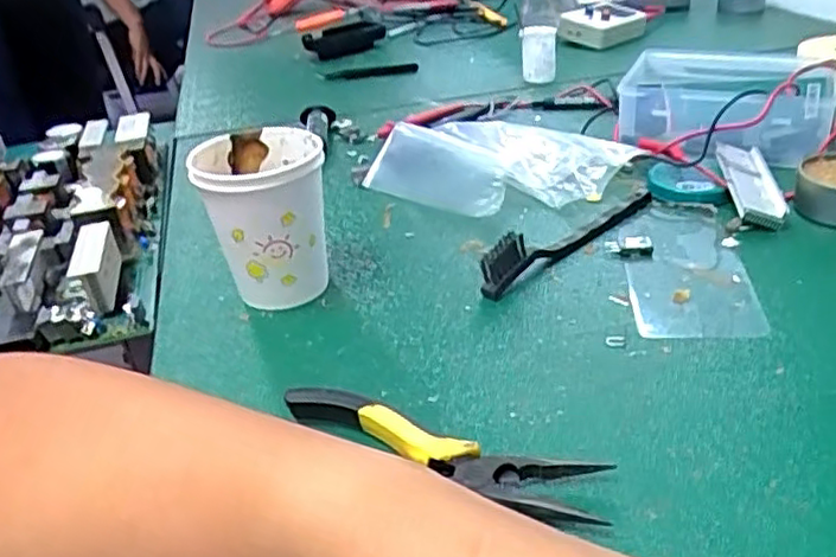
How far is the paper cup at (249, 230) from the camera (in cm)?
44.7
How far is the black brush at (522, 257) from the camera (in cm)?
48.9
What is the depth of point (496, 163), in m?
0.57
